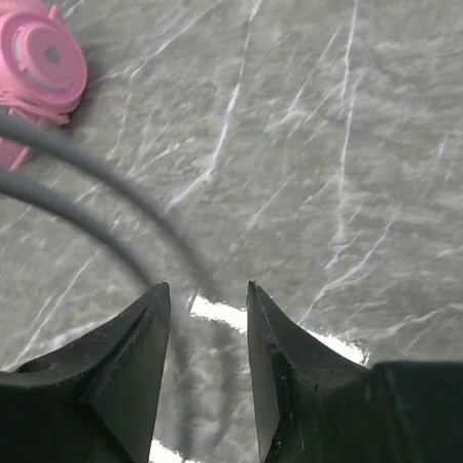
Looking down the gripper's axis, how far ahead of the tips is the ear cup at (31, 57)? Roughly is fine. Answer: Approximately 31 centimeters.
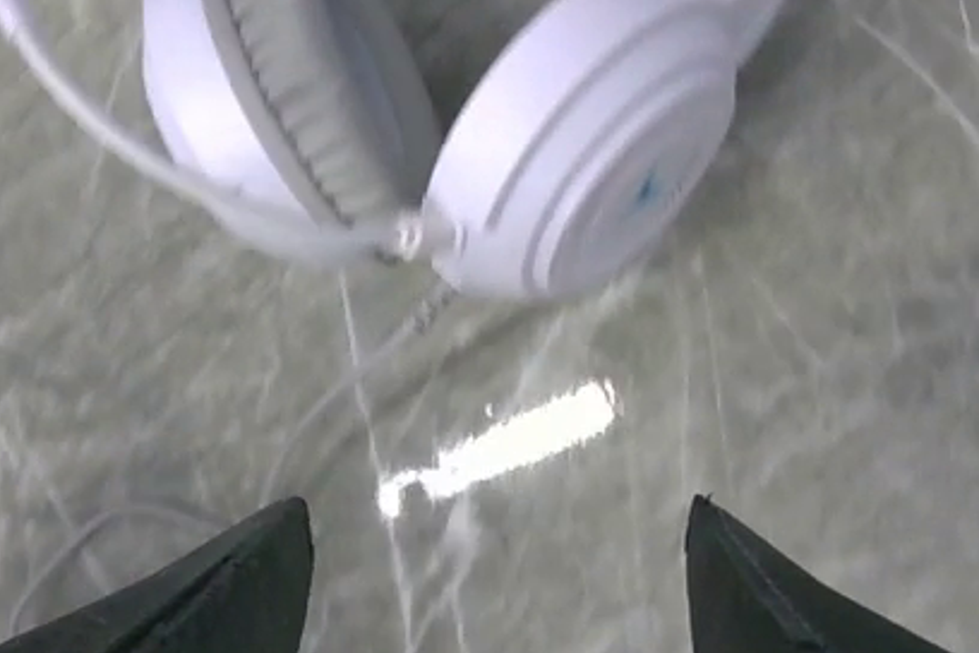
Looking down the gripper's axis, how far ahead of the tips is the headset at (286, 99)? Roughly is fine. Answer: Approximately 12 centimeters.
